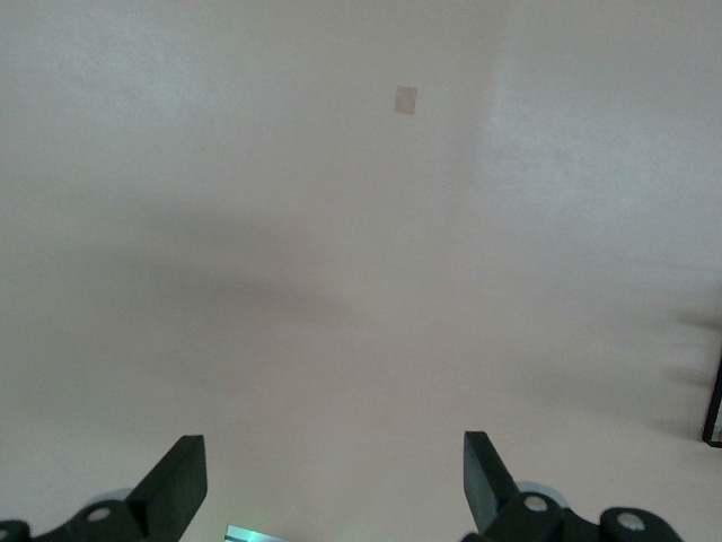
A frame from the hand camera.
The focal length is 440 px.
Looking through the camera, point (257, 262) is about 22.0 in away.
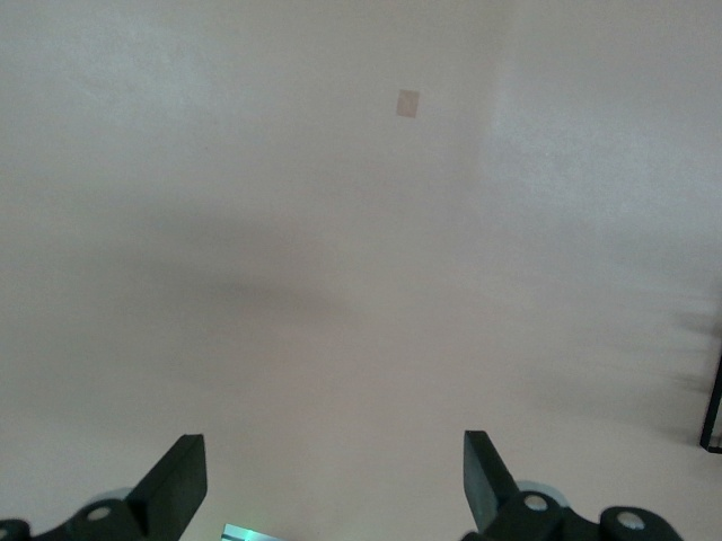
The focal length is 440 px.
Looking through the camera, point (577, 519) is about 4.2 in away.
